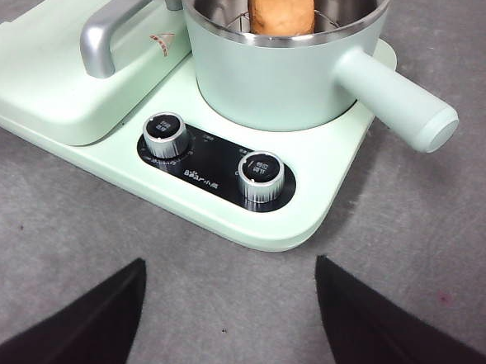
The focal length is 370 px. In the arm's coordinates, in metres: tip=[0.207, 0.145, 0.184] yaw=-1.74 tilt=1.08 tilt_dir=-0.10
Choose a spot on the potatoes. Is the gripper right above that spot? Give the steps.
Potatoes: pixel (281, 7)
Spot straight below the gripper: below the image
Error right in the image ≈ 0.035 m
Error up in the image ≈ 0.220 m
Image right, in the arm's axes = (cos(yaw), sin(yaw)) = (cos(-1.74), sin(-1.74)) = (-0.168, -0.986)
Image up, in the arm's axes = (-sin(yaw), cos(yaw)) = (0.986, -0.168)
Move = error right × image right + error up × image up = 0.035 × (-0.168, -0.986) + 0.220 × (0.986, -0.168) = (0.211, -0.071) m
Target = tip + move = (0.207, 0.145) + (0.211, -0.071) = (0.418, 0.074) m
Length of the move = √(0.211² + (-0.071)²) = 0.223 m
Lined up (within 0.02 m)? 0.223 ≥ 0.02, so no
